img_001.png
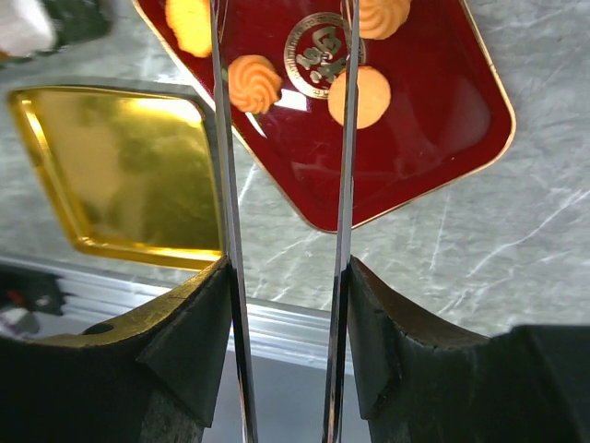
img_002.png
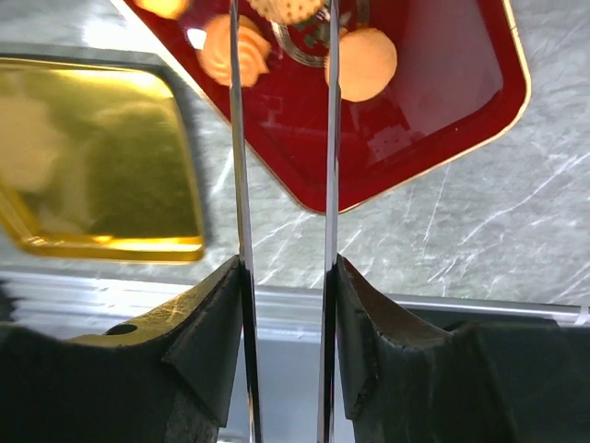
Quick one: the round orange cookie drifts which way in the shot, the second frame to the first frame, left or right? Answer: left
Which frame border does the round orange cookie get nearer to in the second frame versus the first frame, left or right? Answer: right
